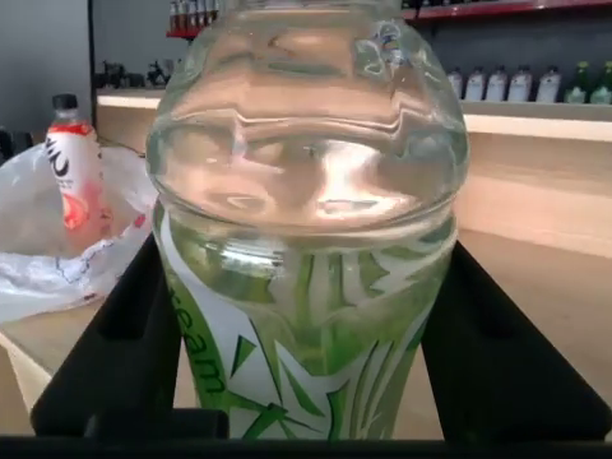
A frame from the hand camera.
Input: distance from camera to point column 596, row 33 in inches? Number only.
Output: 66.4
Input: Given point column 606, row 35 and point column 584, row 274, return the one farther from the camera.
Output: point column 606, row 35
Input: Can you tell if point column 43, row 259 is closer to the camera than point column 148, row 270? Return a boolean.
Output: false
